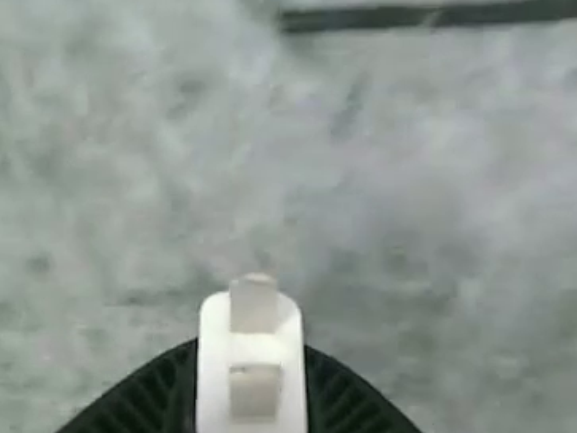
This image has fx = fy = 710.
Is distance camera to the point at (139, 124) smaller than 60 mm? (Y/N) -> N
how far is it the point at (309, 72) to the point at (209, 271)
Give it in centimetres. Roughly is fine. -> 4 cm
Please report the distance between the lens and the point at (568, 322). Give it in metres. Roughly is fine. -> 0.13 m
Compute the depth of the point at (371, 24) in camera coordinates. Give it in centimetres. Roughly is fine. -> 11 cm
